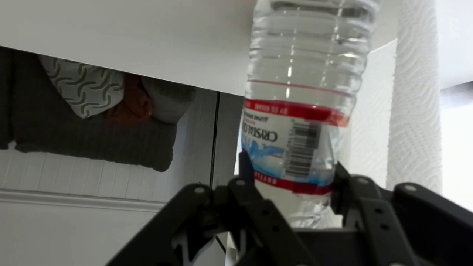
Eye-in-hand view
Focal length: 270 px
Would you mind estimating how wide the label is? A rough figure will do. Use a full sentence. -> From the image, the width of the label is estimated at 5 centimeters.
